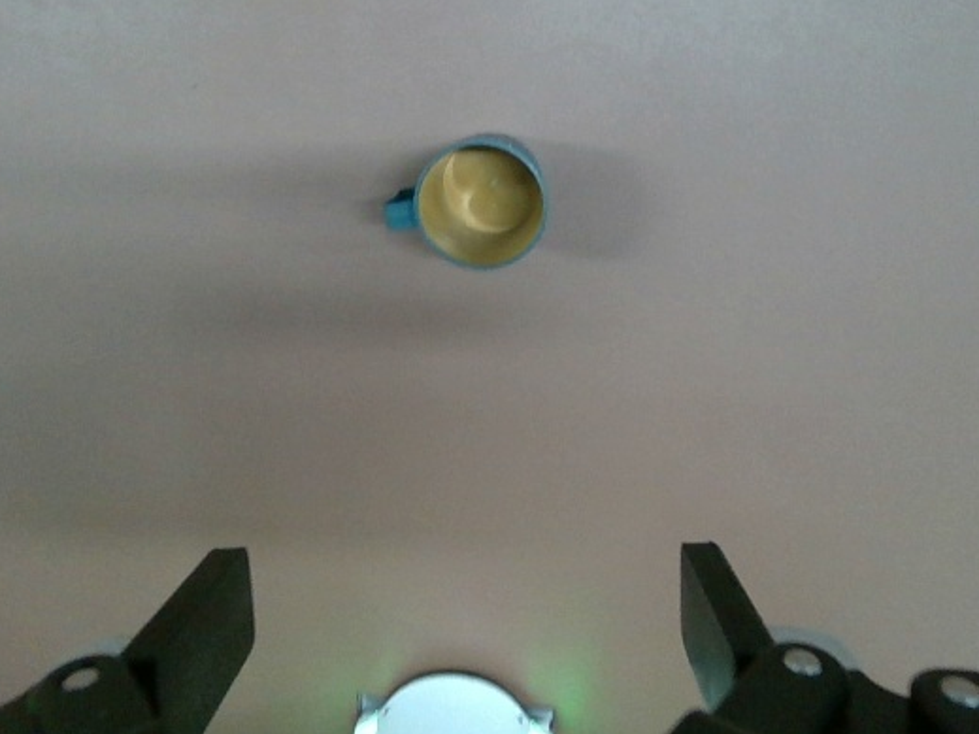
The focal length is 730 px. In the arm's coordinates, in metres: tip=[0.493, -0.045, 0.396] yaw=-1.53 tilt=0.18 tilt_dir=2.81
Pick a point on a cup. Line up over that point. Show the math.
Cup: pixel (478, 200)
Where the gripper would land: (530, 230)
Gap right in the image ≈ -0.040 m
Gap up in the image ≈ 0.016 m
Image right, in the arm's axes = (cos(yaw), sin(yaw)) = (cos(-1.53), sin(-1.53)) = (0.041, -0.999)
Image up, in the arm's axes = (-sin(yaw), cos(yaw)) = (0.999, 0.041)
Move = gap right · image right + gap up · image up = -0.040 · (0.041, -0.999) + 0.016 · (0.999, 0.041) = (0.014, 0.041) m
New position = tip + move = (0.493, -0.045) + (0.014, 0.041) = (0.507, -0.004) m
Length of the move = √(0.014² + 0.041²) = 0.043 m
Lined up before moving (within 0.02 m)? 0.043 ≥ 0.02, so no
